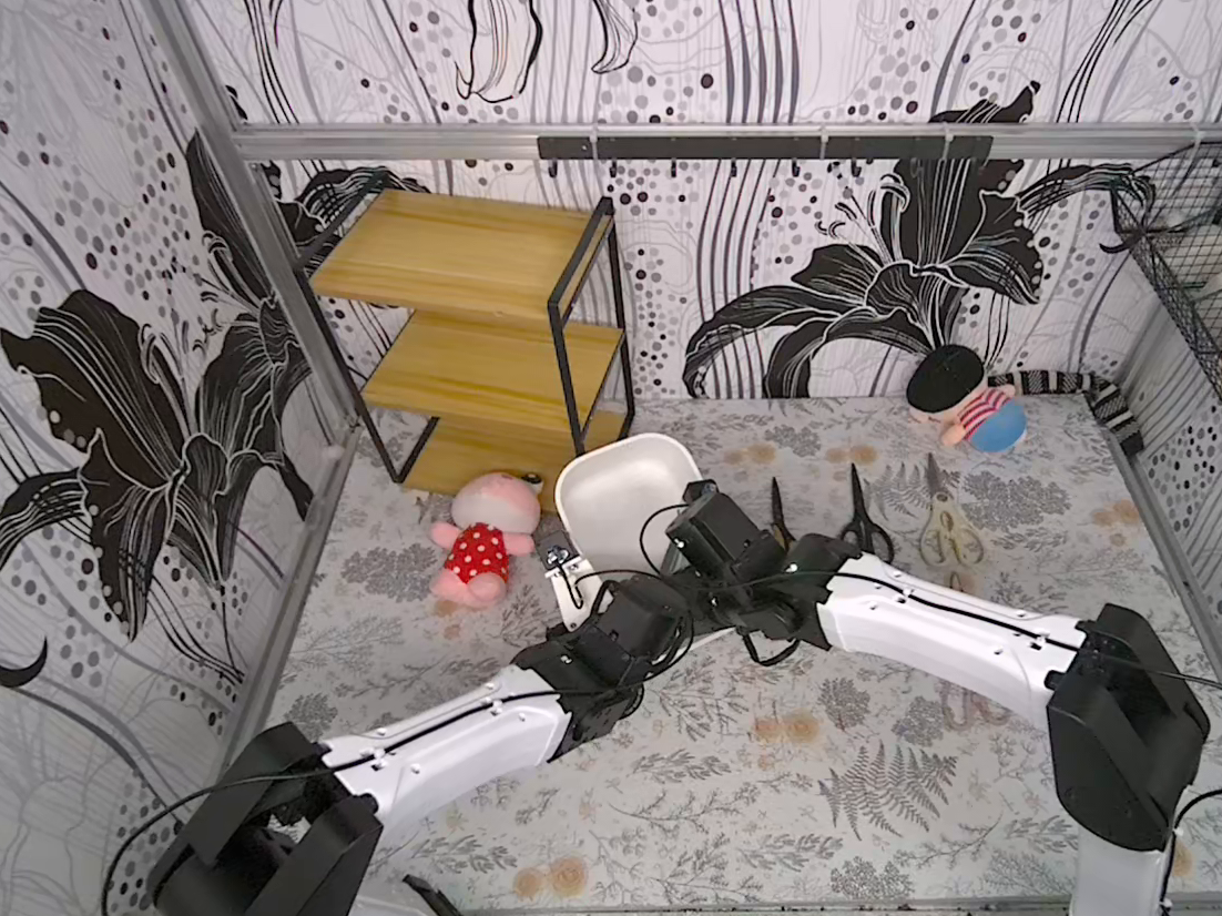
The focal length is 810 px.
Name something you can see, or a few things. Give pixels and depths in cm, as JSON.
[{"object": "beige handled scissors", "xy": [943, 538], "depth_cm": 106.7}, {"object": "wooden three tier shelf", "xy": [467, 339], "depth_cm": 106.8}]
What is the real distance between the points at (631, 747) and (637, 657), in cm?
26.4
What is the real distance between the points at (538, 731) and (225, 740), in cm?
60.1
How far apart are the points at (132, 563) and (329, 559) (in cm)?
27.2
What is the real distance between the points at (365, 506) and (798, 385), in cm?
65.8
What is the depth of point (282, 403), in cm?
110.5
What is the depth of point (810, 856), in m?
0.827
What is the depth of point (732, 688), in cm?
94.5
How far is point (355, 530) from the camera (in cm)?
109.5
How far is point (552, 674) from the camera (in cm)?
62.2
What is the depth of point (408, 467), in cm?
115.5
